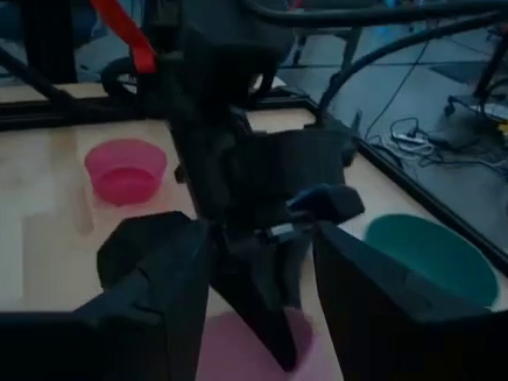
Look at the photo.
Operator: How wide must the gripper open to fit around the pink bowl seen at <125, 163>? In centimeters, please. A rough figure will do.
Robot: It's about 11 cm across.
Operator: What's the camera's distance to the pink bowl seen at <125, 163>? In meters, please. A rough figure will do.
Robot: 0.60 m from the camera.
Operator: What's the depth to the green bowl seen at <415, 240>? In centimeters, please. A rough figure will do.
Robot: I'd estimate 50 cm.
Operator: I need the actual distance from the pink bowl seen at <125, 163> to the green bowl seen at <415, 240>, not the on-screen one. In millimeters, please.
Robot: My estimate is 437 mm.
